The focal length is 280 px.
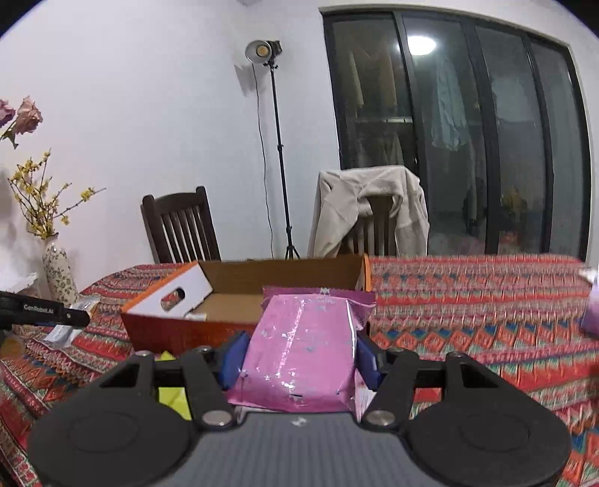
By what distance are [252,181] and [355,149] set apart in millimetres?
830

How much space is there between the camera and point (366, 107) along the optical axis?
70.65 inches

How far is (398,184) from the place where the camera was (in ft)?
3.781

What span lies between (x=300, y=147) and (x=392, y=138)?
703 mm

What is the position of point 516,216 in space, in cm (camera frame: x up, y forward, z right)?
(43.4, 170.6, 171.8)

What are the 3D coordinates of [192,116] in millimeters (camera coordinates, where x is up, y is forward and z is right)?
(739, 1117, -523)

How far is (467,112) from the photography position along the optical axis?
1.780 metres

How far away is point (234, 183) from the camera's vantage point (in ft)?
4.960

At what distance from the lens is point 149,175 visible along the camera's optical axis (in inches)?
35.38

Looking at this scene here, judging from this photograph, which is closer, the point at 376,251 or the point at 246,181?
the point at 376,251

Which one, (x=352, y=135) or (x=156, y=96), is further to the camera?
(x=352, y=135)

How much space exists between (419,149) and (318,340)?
2017 millimetres

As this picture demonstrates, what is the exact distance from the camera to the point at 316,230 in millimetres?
1298

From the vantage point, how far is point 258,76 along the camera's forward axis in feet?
5.114

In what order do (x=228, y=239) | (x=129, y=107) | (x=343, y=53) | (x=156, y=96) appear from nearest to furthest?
(x=129, y=107) < (x=156, y=96) < (x=228, y=239) < (x=343, y=53)

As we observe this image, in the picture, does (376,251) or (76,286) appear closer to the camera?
(76,286)

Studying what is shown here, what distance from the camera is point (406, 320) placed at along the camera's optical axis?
1.233 ft

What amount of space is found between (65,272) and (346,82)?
2.087 metres

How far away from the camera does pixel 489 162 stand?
5.162 ft

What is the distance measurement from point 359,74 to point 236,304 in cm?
203.2

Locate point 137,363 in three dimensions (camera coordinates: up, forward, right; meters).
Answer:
(-0.030, 0.075, -0.053)

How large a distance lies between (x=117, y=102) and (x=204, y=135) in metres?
0.573

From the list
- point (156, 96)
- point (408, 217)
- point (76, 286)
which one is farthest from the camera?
point (408, 217)
